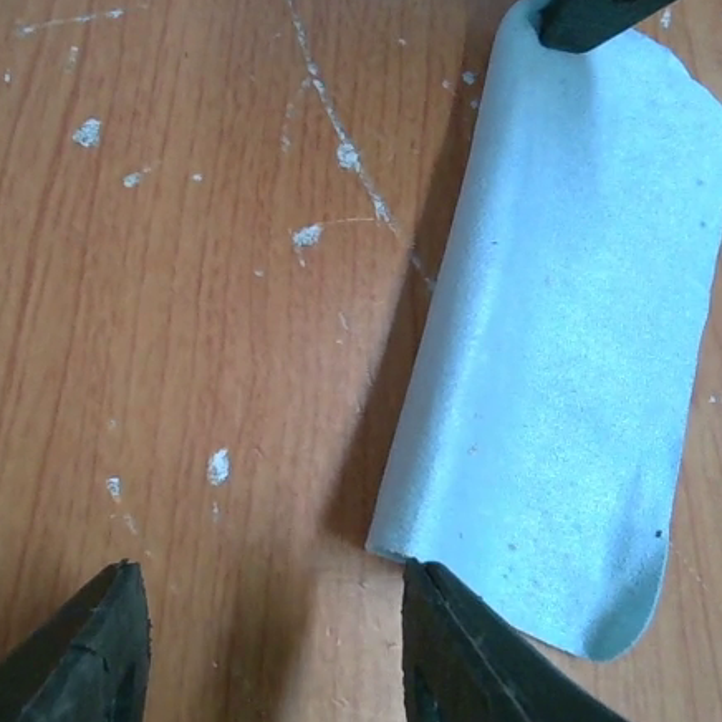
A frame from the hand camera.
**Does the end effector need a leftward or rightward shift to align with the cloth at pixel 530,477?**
right

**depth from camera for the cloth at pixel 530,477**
125 millimeters

